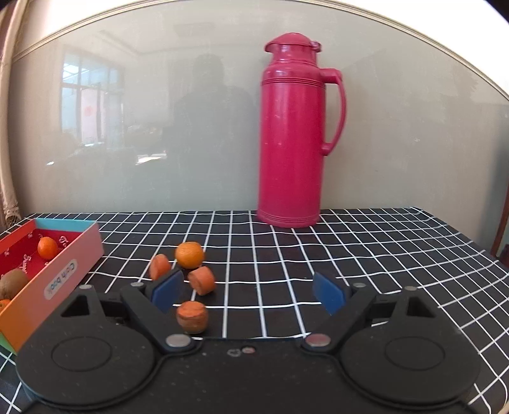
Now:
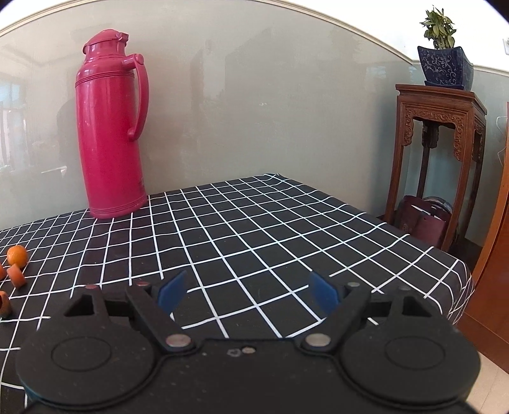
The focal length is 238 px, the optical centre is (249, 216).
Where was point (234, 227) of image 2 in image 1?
[417, 258]
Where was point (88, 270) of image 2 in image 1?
[301, 285]
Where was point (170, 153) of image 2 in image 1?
[338, 171]
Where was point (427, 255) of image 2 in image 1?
out of view
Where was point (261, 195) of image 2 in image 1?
[421, 229]
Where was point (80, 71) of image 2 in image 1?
[271, 70]
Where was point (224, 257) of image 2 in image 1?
[425, 285]
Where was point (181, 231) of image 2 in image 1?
[376, 256]
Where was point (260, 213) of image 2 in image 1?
[429, 247]
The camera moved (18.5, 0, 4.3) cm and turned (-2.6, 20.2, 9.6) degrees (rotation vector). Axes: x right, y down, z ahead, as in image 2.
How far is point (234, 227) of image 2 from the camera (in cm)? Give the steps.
In image 1: (417, 258)
Lens distortion: too large to triangulate
Depth ≈ 36.4 cm
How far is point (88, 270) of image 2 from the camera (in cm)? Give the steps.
In image 1: (301, 285)
Lens distortion: too large to triangulate
Depth ≈ 25.2 cm
